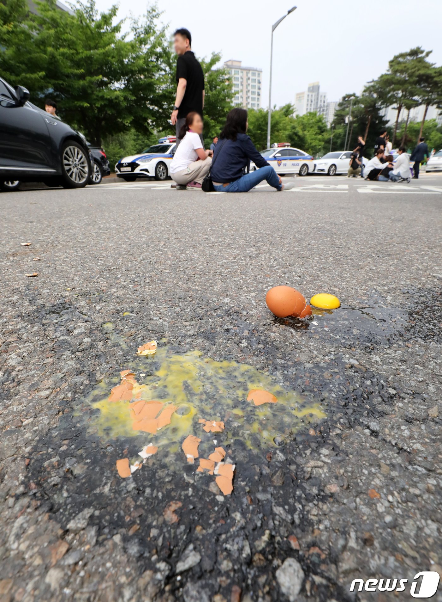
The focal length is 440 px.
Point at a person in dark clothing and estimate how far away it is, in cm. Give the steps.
Position in the image: (187, 82)
Opposite edges: (178, 143), (186, 29)
Size in the image = sqrt((186 - 178)^2 + (143 - 29)^2) = 114 px
Actual size: about 117.3 cm
Depth = focal length * actual size / size in the image = 440 * 117.3 / 114 = 452.7 cm
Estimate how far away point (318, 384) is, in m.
1.495
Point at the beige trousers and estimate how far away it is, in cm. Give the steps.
Position in the image: (193, 172)
Opposite edges: (174, 181), (211, 163)
Size in the image = sqrt((211 - 174)^2 + (181 - 163)^2) = 41 px
Actual size: about 44.0 cm
Depth = focal length * actual size / size in the image = 440 * 44.0 / 41 = 472.2 cm
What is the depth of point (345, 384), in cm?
149.4
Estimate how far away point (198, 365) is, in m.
1.555
